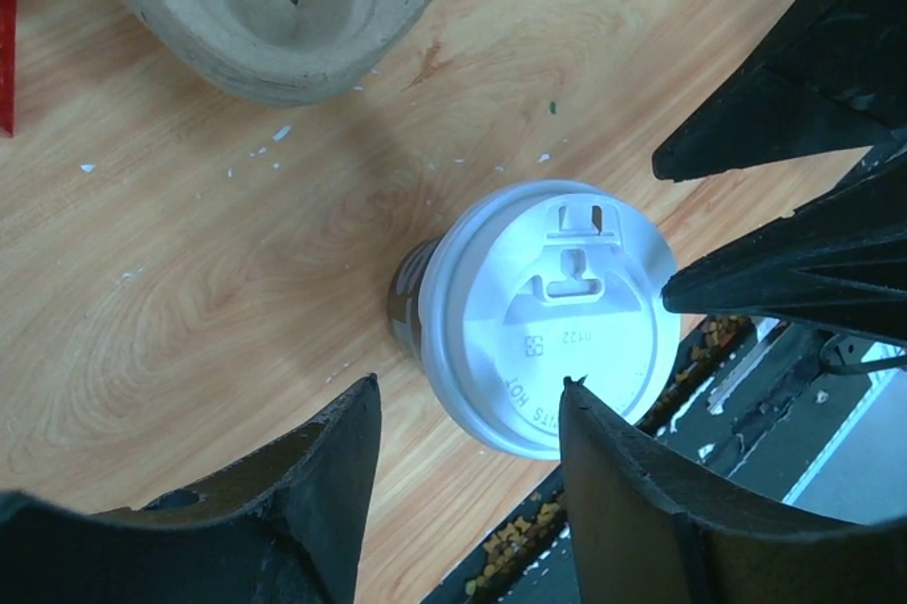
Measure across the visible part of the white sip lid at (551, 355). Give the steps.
Physical size ≈ 8.5 cm
Endpoints: (539, 182), (558, 456)
Apparent size = √((558 - 539)² + (456 - 182)²) = 275 px
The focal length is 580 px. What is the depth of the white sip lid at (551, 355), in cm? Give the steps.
Depth = focal length · physical size / apparent size = 580 · 8.5 / 275 = 17.9 cm
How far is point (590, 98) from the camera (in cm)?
29.5
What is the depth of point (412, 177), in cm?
25.8
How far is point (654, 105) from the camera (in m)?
0.31
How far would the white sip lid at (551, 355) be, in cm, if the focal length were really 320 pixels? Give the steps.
Depth = focal length · physical size / apparent size = 320 · 8.5 / 275 = 9.9 cm
